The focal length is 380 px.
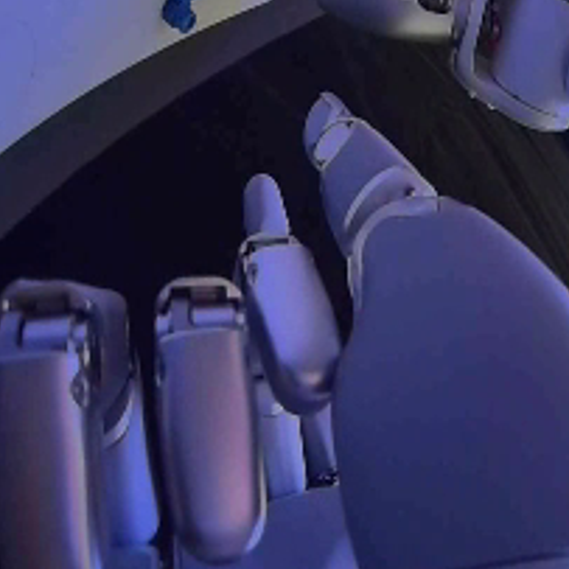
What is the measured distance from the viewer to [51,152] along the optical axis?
260 millimetres

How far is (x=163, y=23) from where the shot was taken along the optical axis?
0.261 m

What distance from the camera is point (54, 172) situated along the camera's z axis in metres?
0.279

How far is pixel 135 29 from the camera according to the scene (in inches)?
9.43
